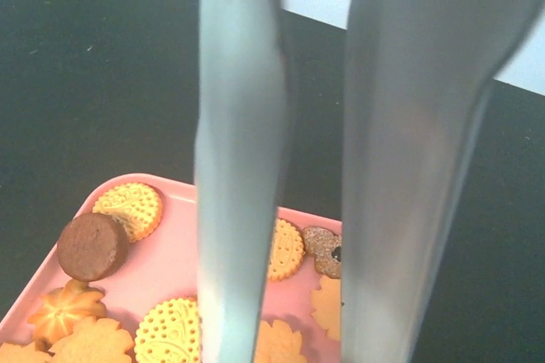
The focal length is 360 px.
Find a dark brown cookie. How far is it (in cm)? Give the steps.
Pixel: (92, 243)
Edge pixels: (57, 247), (128, 247)
Apparent size = 128 - 57 = 71 px
Actual size ~ 4.4 cm
Distance from the camera = focal length * actual size / apparent size = 360 * 4.4 / 71 = 22.3 cm
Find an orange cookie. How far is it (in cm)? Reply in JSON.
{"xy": [131, 202], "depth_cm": 25.7}
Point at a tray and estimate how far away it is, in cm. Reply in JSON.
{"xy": [155, 277], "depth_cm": 23.8}
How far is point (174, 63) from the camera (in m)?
0.38
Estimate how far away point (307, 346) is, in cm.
21.9
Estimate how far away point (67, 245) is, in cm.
22.5
